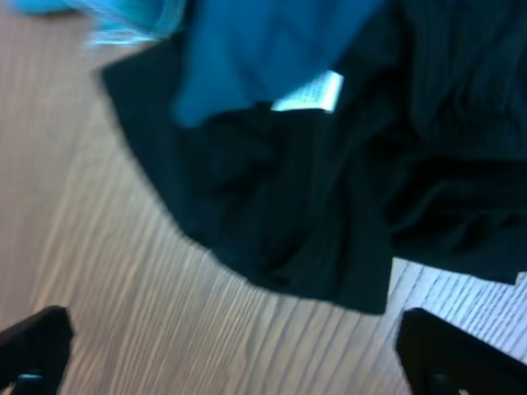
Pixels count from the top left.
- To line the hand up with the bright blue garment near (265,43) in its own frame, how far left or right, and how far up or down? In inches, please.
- right 0.6 in; up 2.6 in
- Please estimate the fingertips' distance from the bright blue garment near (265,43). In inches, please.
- ~5.4 in
